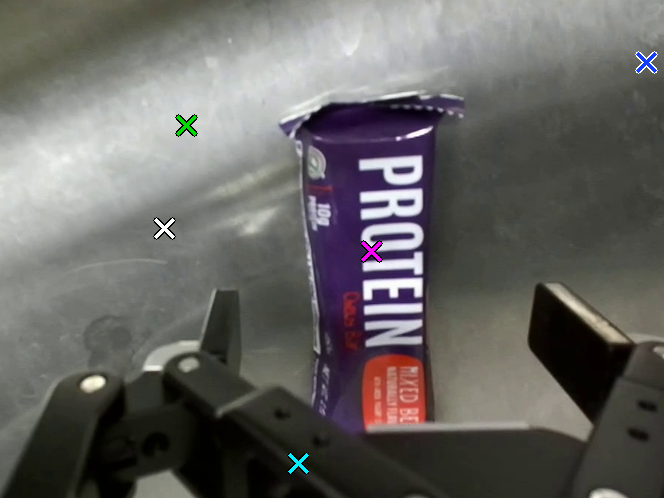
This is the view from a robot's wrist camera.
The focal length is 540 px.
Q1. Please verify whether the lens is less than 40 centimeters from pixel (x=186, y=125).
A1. Yes

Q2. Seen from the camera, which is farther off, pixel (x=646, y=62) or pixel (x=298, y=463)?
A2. Pixel (x=646, y=62)

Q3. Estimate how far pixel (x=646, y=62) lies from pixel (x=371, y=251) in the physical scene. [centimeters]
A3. 9.4 centimeters

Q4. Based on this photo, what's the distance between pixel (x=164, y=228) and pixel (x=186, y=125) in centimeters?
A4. 3.4 centimeters

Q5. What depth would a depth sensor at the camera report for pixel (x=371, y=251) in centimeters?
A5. 15.7 centimeters

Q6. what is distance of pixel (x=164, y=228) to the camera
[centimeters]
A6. 17.1 centimeters

